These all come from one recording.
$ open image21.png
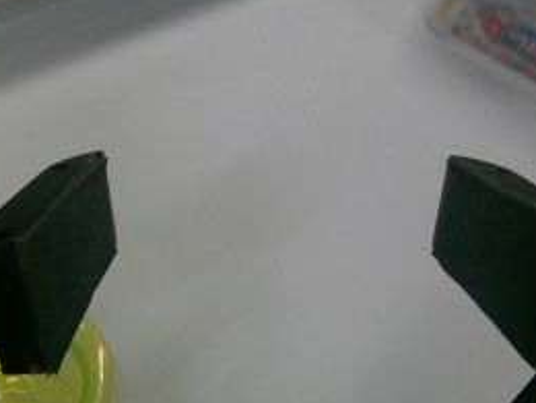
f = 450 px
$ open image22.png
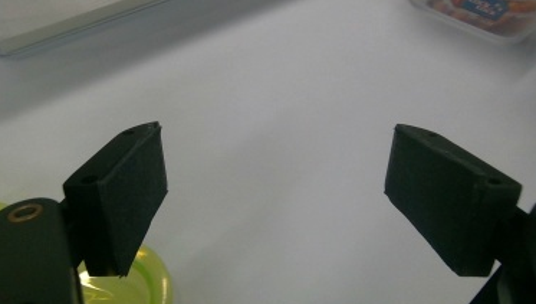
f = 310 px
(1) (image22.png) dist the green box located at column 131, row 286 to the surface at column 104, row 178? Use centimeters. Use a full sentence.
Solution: The estimated distance from the surface at column 104, row 178 to the green box located at column 131, row 286 is 10.9 centimetres.
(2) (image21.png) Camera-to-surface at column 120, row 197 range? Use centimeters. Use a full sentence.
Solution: The surface at column 120, row 197 lies at roughly 19.6 centimetres from the camera.
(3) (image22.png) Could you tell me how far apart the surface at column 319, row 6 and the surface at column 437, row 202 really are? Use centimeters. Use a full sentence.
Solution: The real-world distance between the surface at column 319, row 6 and the surface at column 437, row 202 is approximately 24.2 centimetres.
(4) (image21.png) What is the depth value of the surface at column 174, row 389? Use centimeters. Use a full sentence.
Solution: Looking through the camera, the surface at column 174, row 389 is about 16.8 centimetres away.
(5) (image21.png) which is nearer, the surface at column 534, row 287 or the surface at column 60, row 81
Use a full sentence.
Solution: Comparing how far the surface at column 534, row 287 and the surface at column 60, row 81 are from the camera, the nearer is the surface at column 534, row 287.
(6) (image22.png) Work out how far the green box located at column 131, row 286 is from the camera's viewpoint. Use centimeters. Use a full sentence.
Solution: The z-distance from the camera to the green box located at column 131, row 286 is 15.4 centimetres.
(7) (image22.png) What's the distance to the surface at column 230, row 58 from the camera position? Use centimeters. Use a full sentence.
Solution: From the lens, the surface at column 230, row 58 is about 23.5 centimetres away.
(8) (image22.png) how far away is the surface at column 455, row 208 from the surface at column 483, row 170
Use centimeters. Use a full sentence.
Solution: The straight-line distance between the surface at column 483, row 170 and the surface at column 455, row 208 is 1.1 centimetres.
